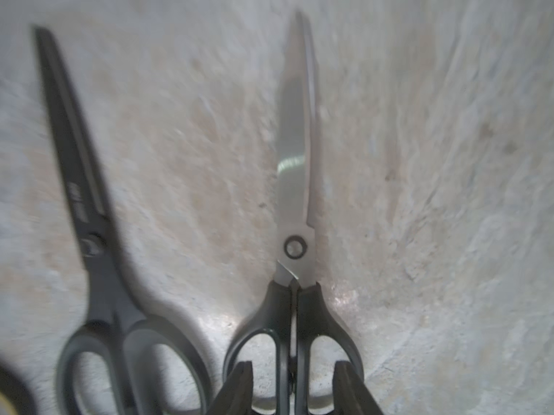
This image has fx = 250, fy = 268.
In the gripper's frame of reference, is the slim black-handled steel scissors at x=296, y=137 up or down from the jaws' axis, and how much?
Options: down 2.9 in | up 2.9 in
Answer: up 2.9 in
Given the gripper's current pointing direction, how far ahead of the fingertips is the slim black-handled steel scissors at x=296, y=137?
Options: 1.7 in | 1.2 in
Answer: 1.7 in
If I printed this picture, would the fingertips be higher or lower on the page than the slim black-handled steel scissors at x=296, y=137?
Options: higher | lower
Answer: lower
